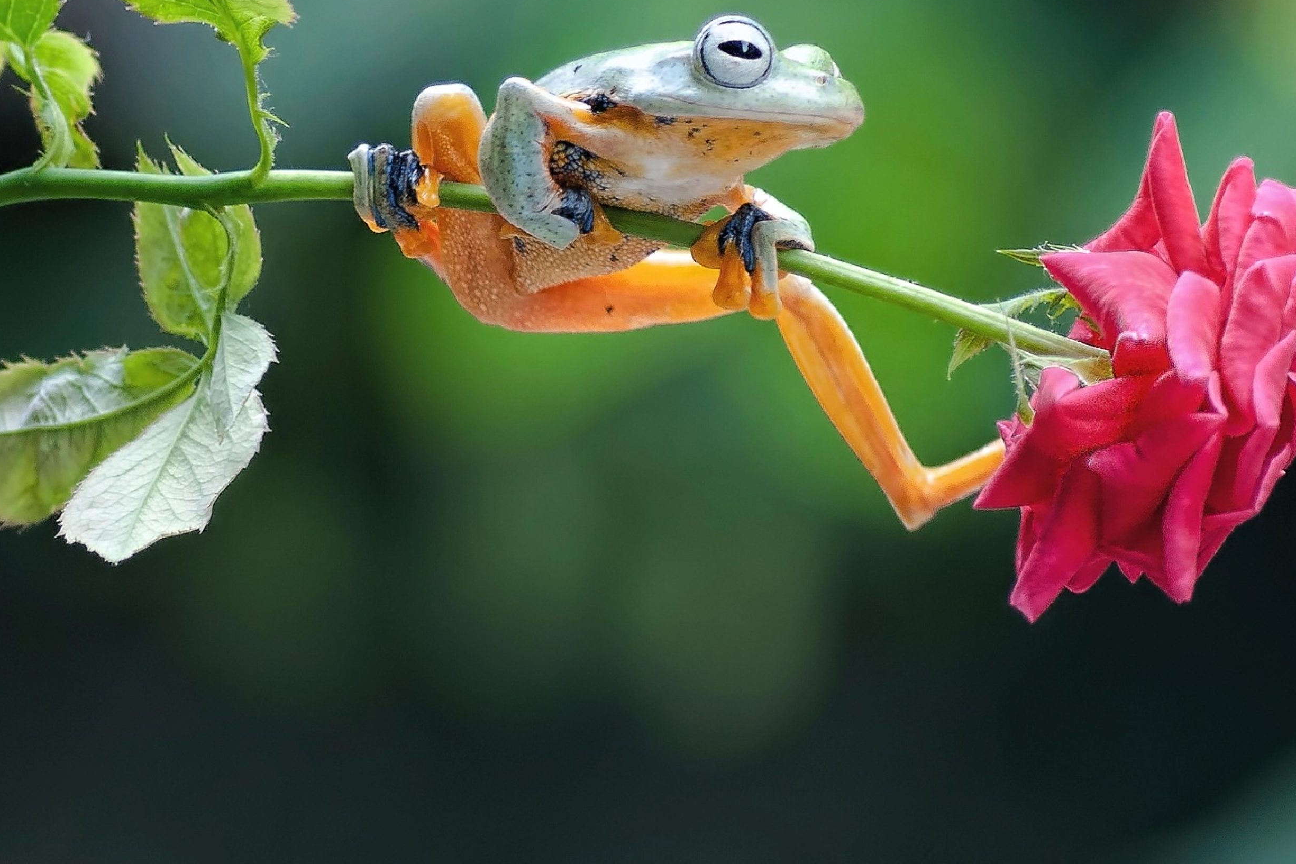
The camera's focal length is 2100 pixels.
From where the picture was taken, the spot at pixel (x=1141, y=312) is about 0.21 m away.
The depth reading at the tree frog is 0.23 m.
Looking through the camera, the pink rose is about 0.21 m away.
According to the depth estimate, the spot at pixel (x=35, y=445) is 0.25 m from the camera.
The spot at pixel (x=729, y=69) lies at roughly 0.22 m from the camera.
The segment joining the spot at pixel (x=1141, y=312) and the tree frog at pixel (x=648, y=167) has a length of 0.05 m.
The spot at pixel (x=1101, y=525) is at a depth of 0.22 m.
